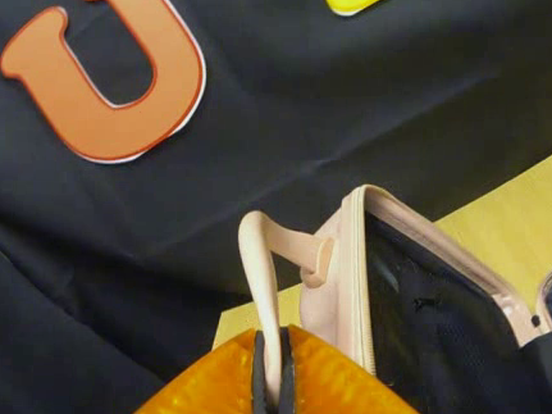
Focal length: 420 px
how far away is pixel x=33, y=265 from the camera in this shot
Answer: Roughly 0.575 m
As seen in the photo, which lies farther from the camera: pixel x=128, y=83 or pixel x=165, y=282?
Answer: Pixel x=165, y=282
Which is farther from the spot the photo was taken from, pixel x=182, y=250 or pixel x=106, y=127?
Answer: Pixel x=182, y=250
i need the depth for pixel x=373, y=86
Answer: Roughly 0.431 m
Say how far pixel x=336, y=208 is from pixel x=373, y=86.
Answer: Roughly 0.184 m
